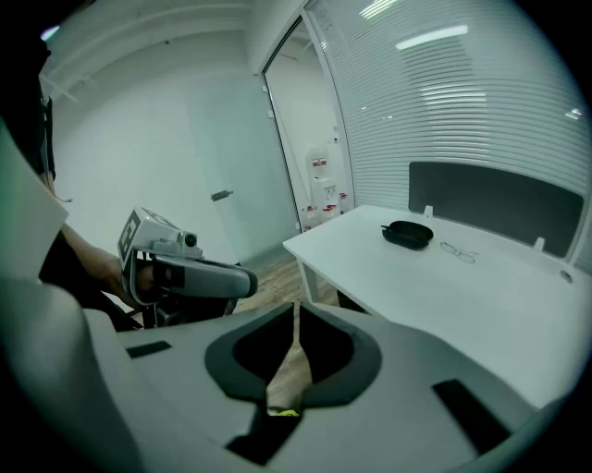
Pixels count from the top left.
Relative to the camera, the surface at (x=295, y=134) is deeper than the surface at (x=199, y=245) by 0.35 m.
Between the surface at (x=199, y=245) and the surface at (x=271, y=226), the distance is 0.78 m.
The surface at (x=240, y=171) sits 1.25 m from the camera.
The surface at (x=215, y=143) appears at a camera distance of 1.08 m.
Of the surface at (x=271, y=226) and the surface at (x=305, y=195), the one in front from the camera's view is the surface at (x=271, y=226).
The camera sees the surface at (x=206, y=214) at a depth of 1.21 m.
